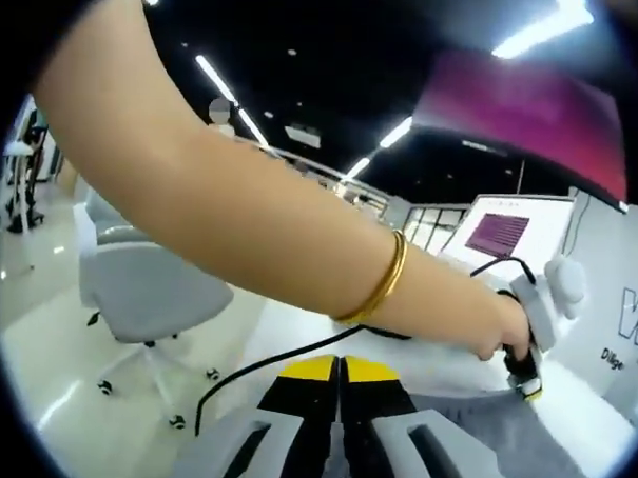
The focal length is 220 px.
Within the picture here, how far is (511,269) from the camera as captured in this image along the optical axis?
0.299 metres

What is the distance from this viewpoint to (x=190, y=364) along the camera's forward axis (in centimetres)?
83.5

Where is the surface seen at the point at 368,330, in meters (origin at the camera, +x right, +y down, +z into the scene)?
(0.073, 0.135, 0.303)

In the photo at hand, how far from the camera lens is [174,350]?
33.85 inches

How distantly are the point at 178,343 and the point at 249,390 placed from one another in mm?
1159

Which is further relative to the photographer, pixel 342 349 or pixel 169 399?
pixel 169 399

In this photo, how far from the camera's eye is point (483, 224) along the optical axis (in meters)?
0.454

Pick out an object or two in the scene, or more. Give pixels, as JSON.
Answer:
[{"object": "gold bangle", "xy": [382, 286]}]

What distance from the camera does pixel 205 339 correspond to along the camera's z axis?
1.069 meters

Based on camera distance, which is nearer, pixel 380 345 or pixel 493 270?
pixel 380 345

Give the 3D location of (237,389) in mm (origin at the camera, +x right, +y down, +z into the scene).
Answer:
(-60, 106, 124)

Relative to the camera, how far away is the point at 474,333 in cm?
12.8

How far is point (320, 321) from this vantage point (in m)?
0.280

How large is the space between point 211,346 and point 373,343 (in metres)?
1.131

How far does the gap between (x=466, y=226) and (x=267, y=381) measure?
61.1cm

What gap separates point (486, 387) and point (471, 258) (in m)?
0.314

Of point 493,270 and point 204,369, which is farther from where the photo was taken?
point 204,369

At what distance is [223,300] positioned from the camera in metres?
0.674
